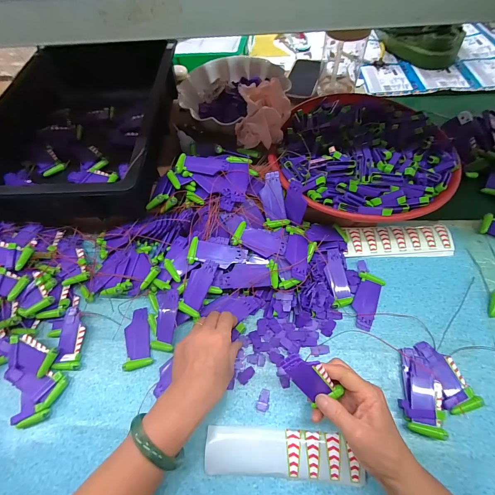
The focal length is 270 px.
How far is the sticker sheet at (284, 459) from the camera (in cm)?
34.4
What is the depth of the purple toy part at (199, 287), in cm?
41.9
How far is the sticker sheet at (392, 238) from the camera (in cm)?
47.7
